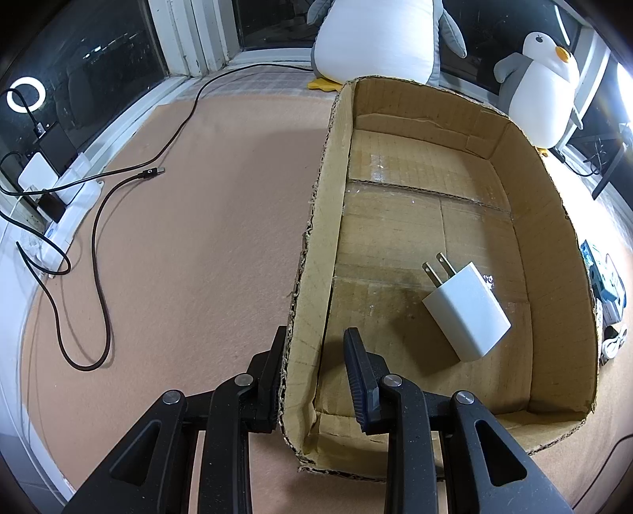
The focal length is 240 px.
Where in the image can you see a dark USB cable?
[94, 246]

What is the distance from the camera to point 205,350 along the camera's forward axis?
13.4 centimetres

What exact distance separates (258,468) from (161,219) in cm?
20.3

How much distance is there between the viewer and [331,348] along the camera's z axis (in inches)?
5.05

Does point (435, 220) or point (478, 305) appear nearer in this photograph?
point (478, 305)

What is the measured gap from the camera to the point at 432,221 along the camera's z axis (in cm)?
16.4

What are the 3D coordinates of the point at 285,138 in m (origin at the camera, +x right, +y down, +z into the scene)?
(-0.032, -0.128, 0.213)

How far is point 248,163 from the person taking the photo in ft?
0.653

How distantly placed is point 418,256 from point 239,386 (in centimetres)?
13.2

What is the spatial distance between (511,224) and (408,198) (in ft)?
0.343

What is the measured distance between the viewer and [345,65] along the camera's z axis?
0.724 ft

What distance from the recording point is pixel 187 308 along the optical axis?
0.145 metres

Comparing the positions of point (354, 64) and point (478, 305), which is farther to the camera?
point (354, 64)

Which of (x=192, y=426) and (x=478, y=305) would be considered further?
(x=478, y=305)

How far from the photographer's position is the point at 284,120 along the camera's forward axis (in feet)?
0.750

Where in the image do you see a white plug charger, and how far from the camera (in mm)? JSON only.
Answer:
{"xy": [467, 312], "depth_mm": 109}

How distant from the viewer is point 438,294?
115 mm

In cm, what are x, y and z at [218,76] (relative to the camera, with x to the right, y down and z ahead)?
(-18.3, -35.8, 31.8)

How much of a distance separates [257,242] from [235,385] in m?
0.109

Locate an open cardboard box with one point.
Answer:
(554,221)
